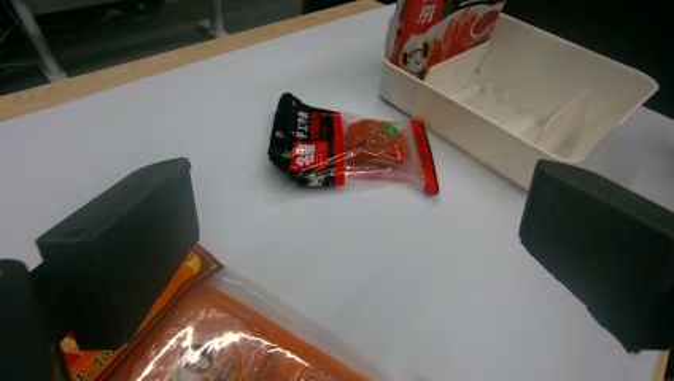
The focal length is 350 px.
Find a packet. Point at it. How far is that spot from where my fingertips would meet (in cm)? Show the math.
Where the fingertips would meet: pixel (352, 175), depth ≈ 10.8 cm
Packet: pixel (331, 146), depth ≈ 31.4 cm
Ahead = object depth - fingertip depth = 31.4 - 10.8 = 20.6 cm
Right of the fingertips ≈ -1.0 cm
Down from the fingertips ≈ -3.5 cm
Total distance = √(ahead² + right² + down²) = √(20.6² + (-1.0)² + (-3.5)²) = 20.9 cm
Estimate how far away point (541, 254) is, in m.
0.083
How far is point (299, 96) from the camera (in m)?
0.394
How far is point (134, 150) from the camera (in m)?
0.305
